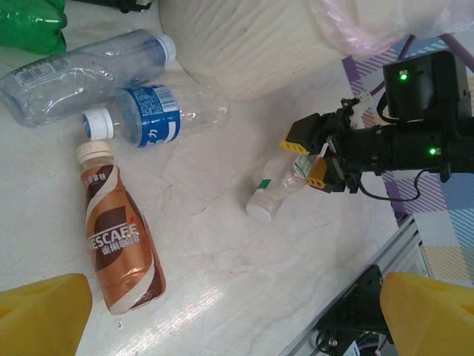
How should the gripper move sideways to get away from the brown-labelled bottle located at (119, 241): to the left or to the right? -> right
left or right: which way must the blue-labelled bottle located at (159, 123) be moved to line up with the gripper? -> right
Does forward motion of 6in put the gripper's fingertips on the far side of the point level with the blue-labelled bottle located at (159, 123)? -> No.
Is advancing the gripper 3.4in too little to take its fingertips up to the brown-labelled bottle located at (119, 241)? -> Yes.
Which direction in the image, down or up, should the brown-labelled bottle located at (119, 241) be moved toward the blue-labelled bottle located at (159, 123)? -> up
